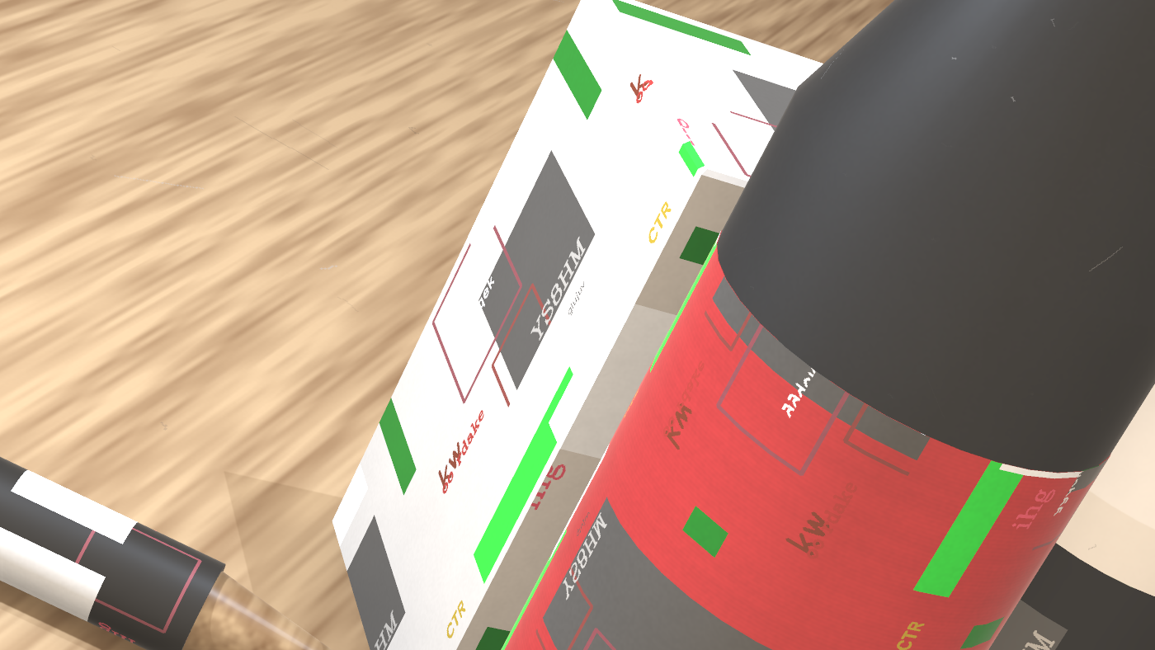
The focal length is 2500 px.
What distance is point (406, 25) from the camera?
27.64 inches

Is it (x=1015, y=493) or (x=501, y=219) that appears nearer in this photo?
(x=1015, y=493)

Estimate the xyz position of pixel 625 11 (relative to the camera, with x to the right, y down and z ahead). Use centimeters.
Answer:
(0.8, -5.1, 40.8)

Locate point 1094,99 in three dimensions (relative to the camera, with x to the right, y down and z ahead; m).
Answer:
(0.062, -0.027, 0.300)

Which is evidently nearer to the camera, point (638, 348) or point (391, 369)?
point (638, 348)

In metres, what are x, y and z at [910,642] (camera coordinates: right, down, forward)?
(0.043, 0.041, 0.326)

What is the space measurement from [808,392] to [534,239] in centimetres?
10.3

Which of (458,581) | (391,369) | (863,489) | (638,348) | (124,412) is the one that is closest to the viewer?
(863,489)

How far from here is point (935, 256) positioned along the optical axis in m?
0.303

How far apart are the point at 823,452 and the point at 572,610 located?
0.158 feet

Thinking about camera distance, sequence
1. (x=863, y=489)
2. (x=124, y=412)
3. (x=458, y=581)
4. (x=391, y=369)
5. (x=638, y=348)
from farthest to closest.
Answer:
(x=391, y=369)
(x=124, y=412)
(x=458, y=581)
(x=638, y=348)
(x=863, y=489)

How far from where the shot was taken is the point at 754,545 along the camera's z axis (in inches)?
12.65

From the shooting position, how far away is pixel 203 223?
1.777ft

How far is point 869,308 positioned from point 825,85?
0.102 feet

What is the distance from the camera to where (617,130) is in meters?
0.390

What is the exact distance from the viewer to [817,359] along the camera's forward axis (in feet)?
1.025

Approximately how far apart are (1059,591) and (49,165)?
0.785 feet

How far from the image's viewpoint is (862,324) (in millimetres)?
309

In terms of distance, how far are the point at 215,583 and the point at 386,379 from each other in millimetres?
125

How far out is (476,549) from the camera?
399 millimetres

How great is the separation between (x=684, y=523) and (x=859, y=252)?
45 millimetres

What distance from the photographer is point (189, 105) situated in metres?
0.591

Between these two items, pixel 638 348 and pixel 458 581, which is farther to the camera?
pixel 458 581
